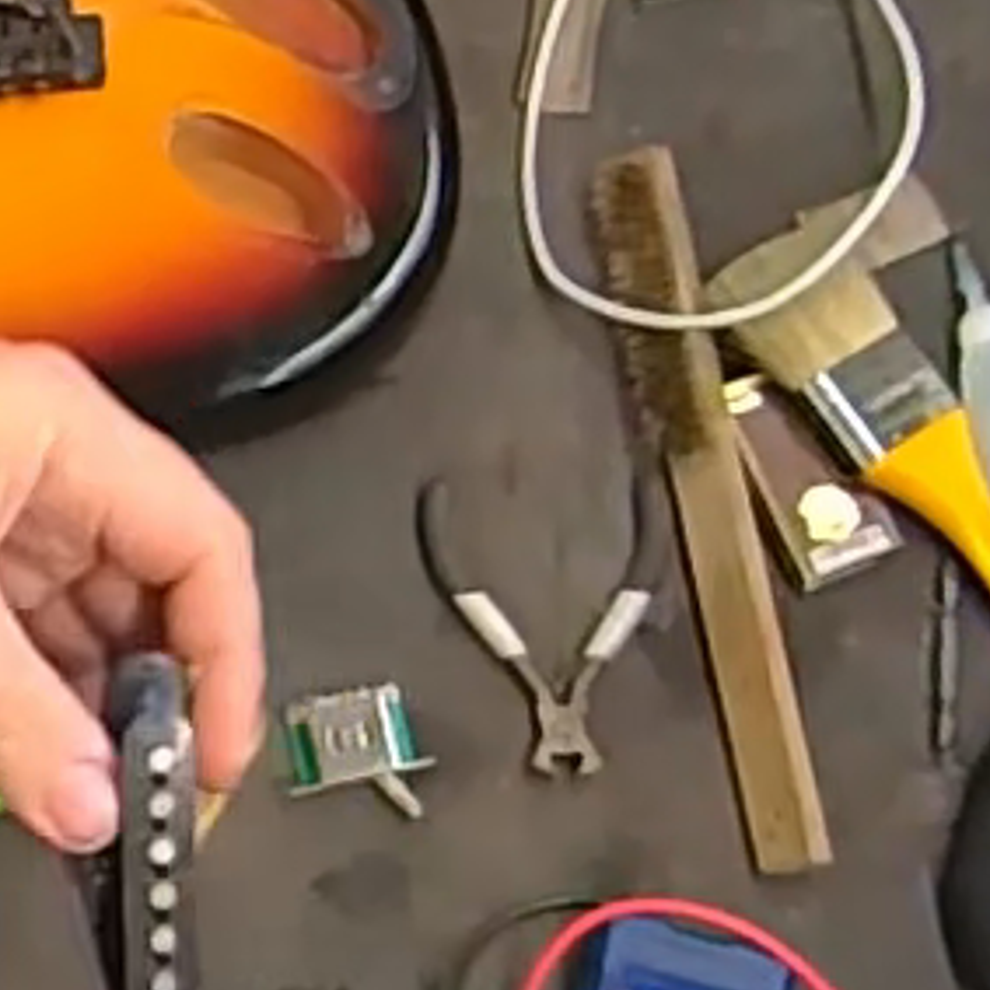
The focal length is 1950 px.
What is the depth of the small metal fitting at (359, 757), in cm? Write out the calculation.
Edge pixels: (286, 760), (435, 761)
Actual span across the view ~ 4.6 cm
Span in pixels = sqrt((435 - 286)**2 + (761 - 760)**2) = 149 px
Depth = focal length * actual span / span in pixels = 1950 * 4.6 / 149 = 60.2 cm
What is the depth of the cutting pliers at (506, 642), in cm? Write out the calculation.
Edge pixels: (425, 483), (598, 771)
Actual span across the view ~ 10.5 cm
Span in pixels = sqrt((598 - 425)**2 + (771 - 483)**2) = 336 px
Depth = focal length * actual span / span in pixels = 1950 * 10.5 / 336 = 60.9 cm
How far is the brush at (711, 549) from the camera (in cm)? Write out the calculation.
Edge pixels: (621, 154), (796, 877)
Actual span across the view ~ 23.3 cm
Span in pixels = sqrt((796 - 621)**2 + (877 - 154)**2) = 744 px
Depth = focal length * actual span / span in pixels = 1950 * 23.3 / 744 = 61.1 cm
